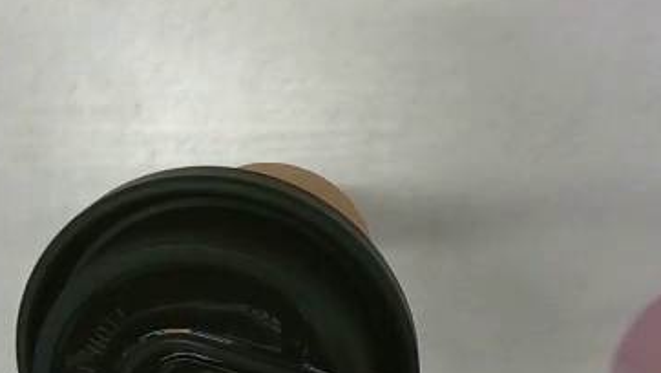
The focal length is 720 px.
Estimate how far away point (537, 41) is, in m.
0.305
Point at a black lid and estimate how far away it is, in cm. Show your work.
Position in the image: (210, 289)
Endpoints: (19, 328), (417, 347)
Size in pixels = √((417 − 19)² + (347 − 328)²) = 398 px
Actual size ≈ 8.5 cm
Depth = focal length × actual size ÷ size in pixels = 720 × 8.5 ÷ 398 = 15.4 cm
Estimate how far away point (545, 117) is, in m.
0.309
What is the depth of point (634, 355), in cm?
30.3
